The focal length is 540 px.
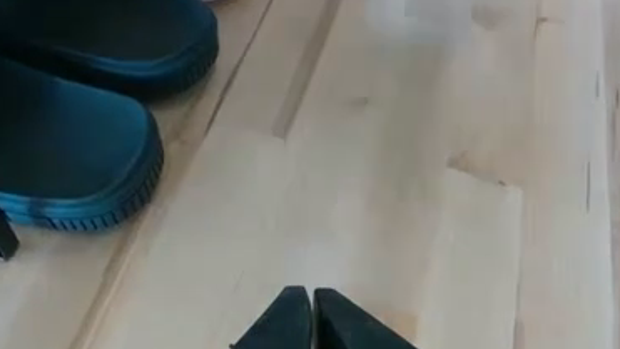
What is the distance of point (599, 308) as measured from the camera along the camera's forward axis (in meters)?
0.267

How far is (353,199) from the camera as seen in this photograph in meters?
0.286

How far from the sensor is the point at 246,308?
0.243 meters

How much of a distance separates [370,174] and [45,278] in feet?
0.563

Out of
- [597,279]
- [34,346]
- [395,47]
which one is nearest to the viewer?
[34,346]

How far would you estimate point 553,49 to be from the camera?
377mm

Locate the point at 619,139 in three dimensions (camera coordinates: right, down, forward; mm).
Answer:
(180, -20, 335)

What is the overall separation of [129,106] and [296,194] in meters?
0.096

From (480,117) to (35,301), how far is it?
261 millimetres

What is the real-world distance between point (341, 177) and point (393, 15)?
142mm

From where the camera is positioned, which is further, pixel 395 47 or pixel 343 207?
pixel 395 47

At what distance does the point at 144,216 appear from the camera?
26.3cm

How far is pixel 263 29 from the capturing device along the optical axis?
1.163ft

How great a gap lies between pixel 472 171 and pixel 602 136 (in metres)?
0.090

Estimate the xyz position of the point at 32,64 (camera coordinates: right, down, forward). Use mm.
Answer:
(-152, -61, 288)

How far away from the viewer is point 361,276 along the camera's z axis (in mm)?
260

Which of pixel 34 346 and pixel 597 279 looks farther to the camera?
pixel 597 279

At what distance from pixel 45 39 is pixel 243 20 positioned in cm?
12.4

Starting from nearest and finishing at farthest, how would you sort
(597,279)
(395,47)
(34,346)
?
1. (34,346)
2. (597,279)
3. (395,47)

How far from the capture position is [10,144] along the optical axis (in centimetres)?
24.6

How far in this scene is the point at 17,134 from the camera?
25.0 centimetres

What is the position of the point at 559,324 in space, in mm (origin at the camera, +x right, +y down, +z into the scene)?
(116, 71, 259)

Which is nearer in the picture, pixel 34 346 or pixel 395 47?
pixel 34 346
